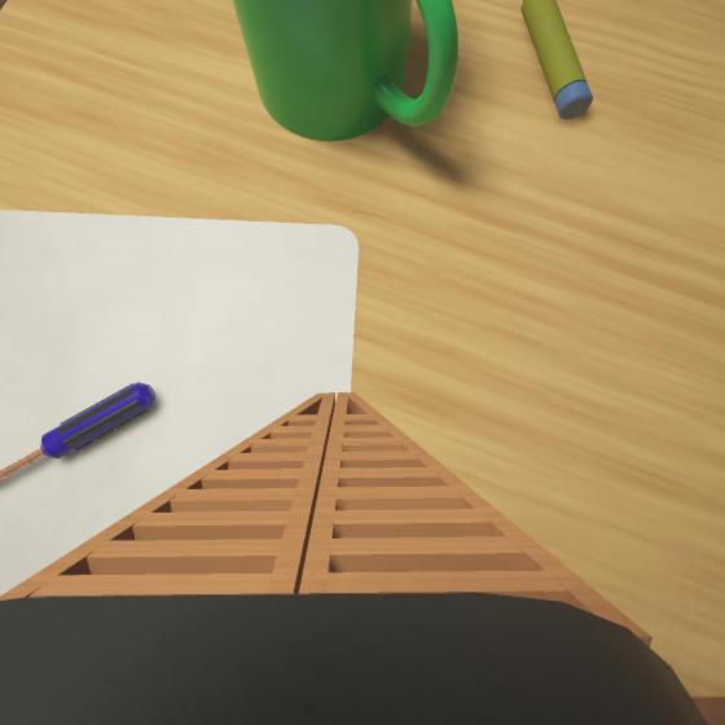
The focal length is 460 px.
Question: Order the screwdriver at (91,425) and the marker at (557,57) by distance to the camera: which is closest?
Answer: Checking the screwdriver at (91,425) against the marker at (557,57), the one with less depth is the screwdriver.

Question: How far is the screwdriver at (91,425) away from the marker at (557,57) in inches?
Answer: Measured point to point, the screwdriver at (91,425) and the marker at (557,57) are 10.1 inches apart.

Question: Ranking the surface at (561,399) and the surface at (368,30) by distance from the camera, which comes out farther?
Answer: Of the surface at (561,399) and the surface at (368,30), the one farther from the camera is the surface at (561,399).

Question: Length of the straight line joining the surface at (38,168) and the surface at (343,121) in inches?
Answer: In the real scene, the surface at (38,168) and the surface at (343,121) are separated by 5.7 inches, point to point.

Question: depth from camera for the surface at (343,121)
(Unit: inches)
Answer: The distance from the camera to the surface at (343,121) is 8.2 inches.

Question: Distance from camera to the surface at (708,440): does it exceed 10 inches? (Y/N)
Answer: N.

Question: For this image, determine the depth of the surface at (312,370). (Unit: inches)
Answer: The estimated depth of the surface at (312,370) from the camera is 7.7 inches.

